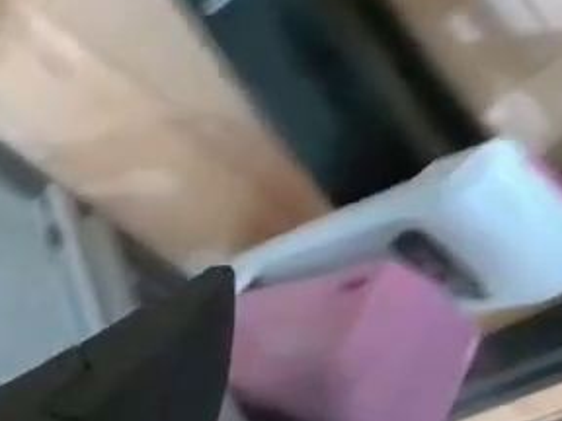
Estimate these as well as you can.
Operator: Find the real distance, not the image one, between pixel x=141, y=382 and pixel x=551, y=104.
Robot: Approx. 0.156 metres
Operator: Compared with pixel x=262, y=191, is pixel x=141, y=382 farther from the camera? Return a boolean.
Robot: False
Operator: Guess how far pixel x=160, y=207 is from the lens.
Robot: Approx. 0.242 metres
Operator: I want to know how far pixel x=346, y=92 is from the camera.
Robot: Approx. 0.148 metres
Operator: How far does pixel x=41, y=260 lie from the point of view of this shot?
Robot: Approx. 0.247 metres
Operator: How far into the scene is pixel x=57, y=92, counting from the camera?
Robot: Approx. 0.215 metres
Operator: From the viewpoint of this shot, is pixel x=551, y=104 under 0.09 metres away? Return a boolean.
Robot: False
